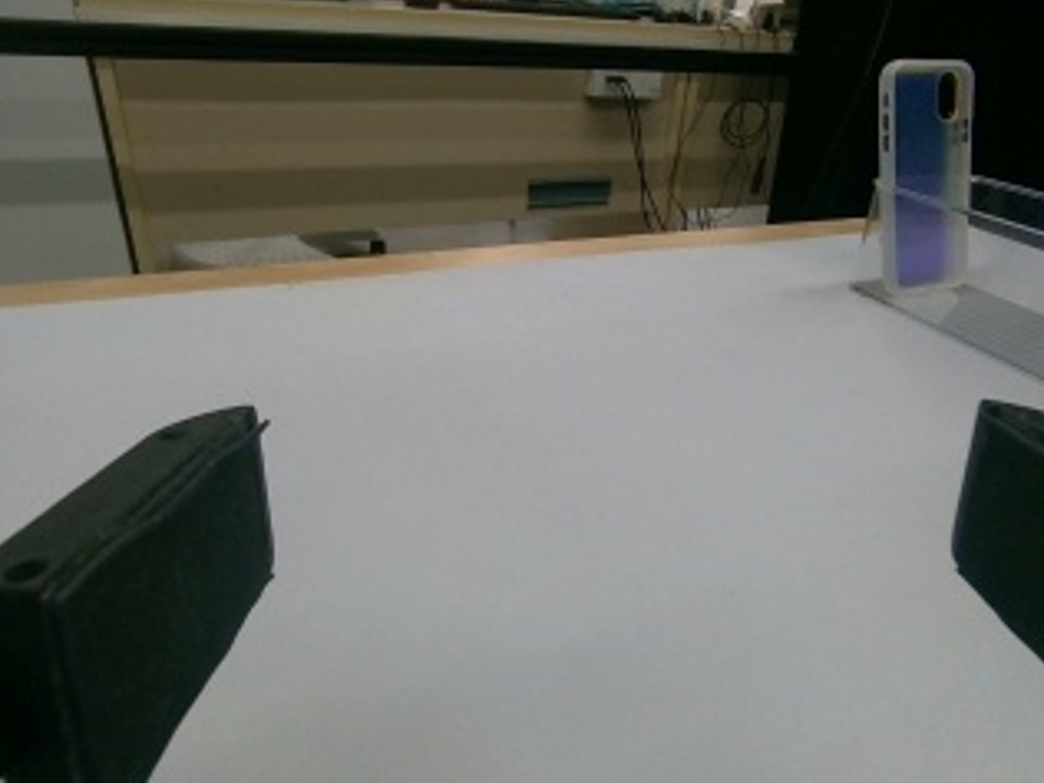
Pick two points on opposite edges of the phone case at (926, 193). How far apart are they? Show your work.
Real size ≈ 14.4 cm
Opposite edges: (926, 61), (926, 285)
Apparent size = 285 − 61 = 224 px
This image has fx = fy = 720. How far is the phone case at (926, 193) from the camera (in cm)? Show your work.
Distance = focal length × real size / apparent size = 720 × 14.4 / 224 = 46.3 cm
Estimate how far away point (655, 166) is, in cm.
172.2
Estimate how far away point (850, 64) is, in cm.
136.9
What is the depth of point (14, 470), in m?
0.260
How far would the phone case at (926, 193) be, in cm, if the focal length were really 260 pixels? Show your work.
Distance = focal length × real size / apparent size = 260 × 14.4 / 224 = 16.7 cm
